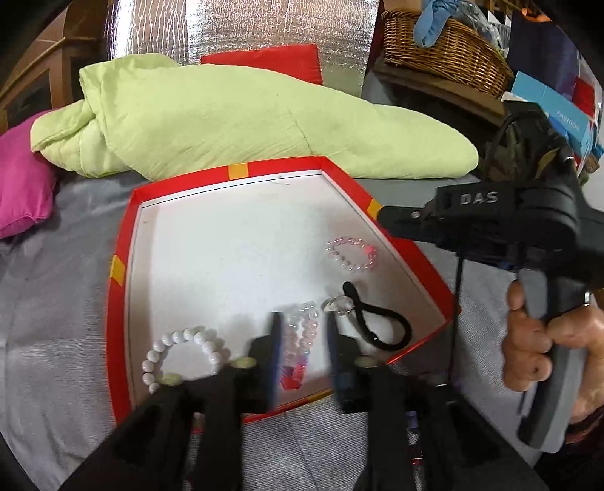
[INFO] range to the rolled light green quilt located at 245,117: 0.246 metres
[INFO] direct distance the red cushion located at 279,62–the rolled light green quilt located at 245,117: 0.575 metres
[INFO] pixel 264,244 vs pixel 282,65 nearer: pixel 264,244
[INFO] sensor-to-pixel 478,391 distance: 0.132 metres
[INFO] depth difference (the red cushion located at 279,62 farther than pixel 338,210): 0.302 metres
